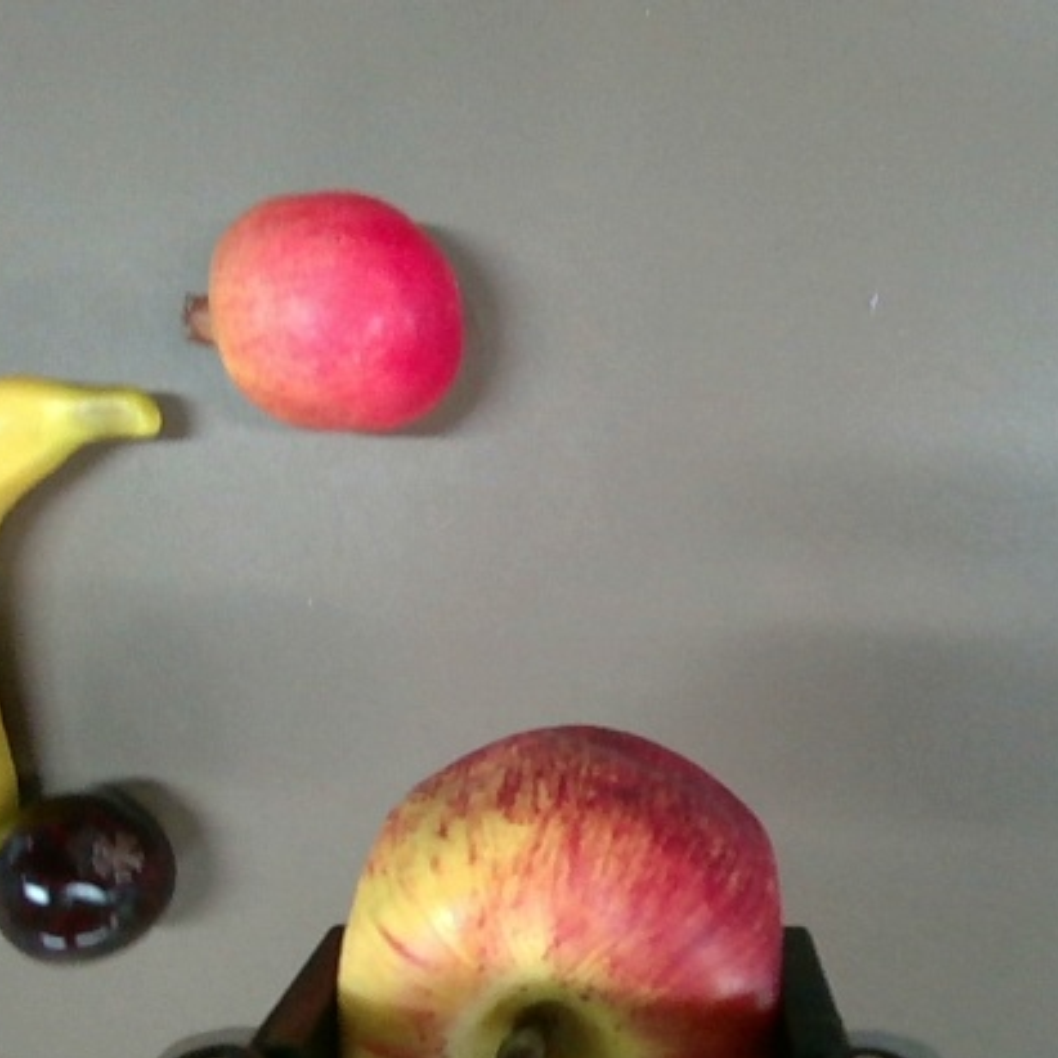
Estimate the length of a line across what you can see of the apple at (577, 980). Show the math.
Actual span: about 6.1 cm
Edges: (338, 980), (778, 980)
Span in the image = 778 - 338 = 440 px
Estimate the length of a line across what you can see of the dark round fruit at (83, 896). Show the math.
Actual span: about 5.7 cm
Edges: (67, 797), (94, 957)
Span in the image = sqrt((94 - 67)^2 + (957 - 797)^2) = 162 px
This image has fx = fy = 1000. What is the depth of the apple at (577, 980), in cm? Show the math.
Depth = focal length * actual span / span in the image = 1000 * 6.1 / 440 = 13.9 cm
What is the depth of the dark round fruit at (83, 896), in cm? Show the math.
Depth = focal length * actual span / span in the image = 1000 * 5.7 / 162 = 35.2 cm
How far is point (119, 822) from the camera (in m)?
0.35
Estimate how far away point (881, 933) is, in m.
0.39
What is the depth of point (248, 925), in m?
0.40
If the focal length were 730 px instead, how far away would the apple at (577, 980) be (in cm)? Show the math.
Depth = focal length * actual span / span in the image = 730 * 6.1 / 440 = 10.1 cm
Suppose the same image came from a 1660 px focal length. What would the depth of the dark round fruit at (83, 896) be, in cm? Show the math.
Depth = focal length * actual span / span in the image = 1660 * 5.7 / 162 = 58.4 cm
